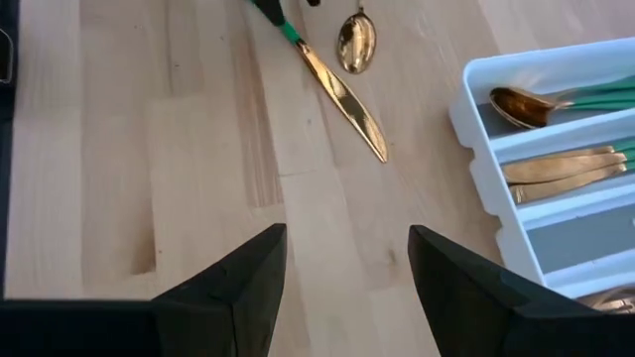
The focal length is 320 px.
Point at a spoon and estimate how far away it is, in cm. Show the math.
Pixel: (358, 35)
Edge pixels: (340, 33), (375, 40)
Apparent span = sqrt((375 - 340)^2 + (40 - 33)^2) = 36 px
Actual span ≈ 3.3 cm
Depth = focal length * actual span / apparent span = 320 * 3.3 / 36 = 29.3 cm
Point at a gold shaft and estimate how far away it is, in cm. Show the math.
Pixel: (340, 93)
Edge pixels: (298, 40), (387, 152)
Apparent span = sqrt((387 - 298)^2 + (152 - 40)^2) = 143 px
Actual span ≈ 12.7 cm
Depth = focal length * actual span / apparent span = 320 * 12.7 / 143 = 28.4 cm
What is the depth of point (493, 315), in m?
0.064
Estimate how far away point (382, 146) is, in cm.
26.8
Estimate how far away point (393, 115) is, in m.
0.278
